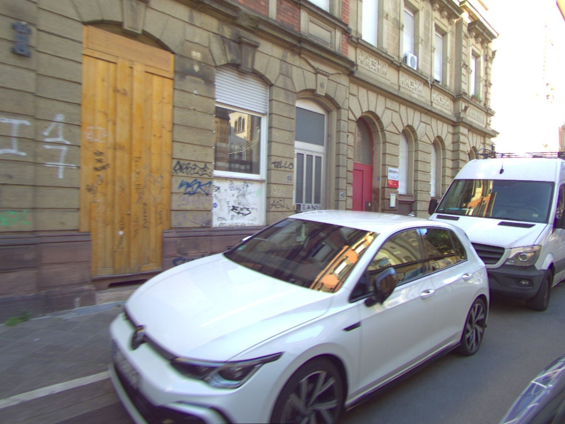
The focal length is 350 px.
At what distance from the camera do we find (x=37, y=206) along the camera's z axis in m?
4.20

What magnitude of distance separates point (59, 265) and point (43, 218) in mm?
613

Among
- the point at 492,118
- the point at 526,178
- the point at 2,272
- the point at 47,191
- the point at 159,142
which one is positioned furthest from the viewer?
the point at 492,118

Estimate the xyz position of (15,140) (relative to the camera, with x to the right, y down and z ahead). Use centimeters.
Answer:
(-315, -81, 394)

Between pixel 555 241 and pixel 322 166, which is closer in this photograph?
pixel 555 241

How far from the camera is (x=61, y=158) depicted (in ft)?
14.4

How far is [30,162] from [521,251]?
6844mm

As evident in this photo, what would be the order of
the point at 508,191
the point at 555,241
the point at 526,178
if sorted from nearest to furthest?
the point at 555,241 → the point at 526,178 → the point at 508,191

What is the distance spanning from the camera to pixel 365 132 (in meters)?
10.4

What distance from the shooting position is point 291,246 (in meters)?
4.07

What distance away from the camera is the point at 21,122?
3.99 m

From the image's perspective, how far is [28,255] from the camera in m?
3.99

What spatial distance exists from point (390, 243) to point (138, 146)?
12.3 ft

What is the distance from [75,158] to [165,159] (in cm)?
131

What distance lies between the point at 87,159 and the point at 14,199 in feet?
3.31

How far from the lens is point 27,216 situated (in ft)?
13.3

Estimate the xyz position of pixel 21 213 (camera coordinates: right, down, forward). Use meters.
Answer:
(-3.13, 0.02, 4.01)

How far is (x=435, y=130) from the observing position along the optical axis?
1210 centimetres

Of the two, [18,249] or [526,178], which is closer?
[18,249]

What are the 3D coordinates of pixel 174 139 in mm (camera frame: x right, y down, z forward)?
(-1730, -1122, 5486)

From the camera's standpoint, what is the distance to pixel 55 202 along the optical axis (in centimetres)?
435

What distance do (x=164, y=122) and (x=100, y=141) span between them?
1.02 meters
